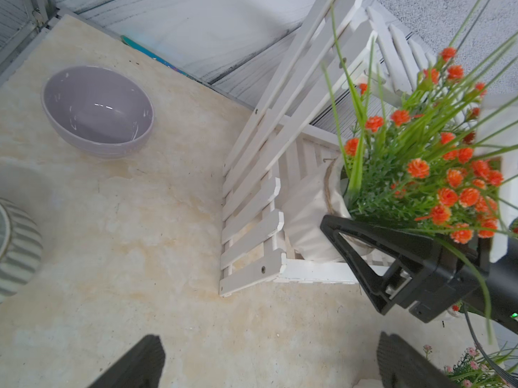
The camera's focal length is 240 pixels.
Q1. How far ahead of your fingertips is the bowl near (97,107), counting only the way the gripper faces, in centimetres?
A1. 28.9 cm.

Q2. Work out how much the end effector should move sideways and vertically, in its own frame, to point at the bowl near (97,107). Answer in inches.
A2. Left: 9.1 in, then up: 2.1 in.

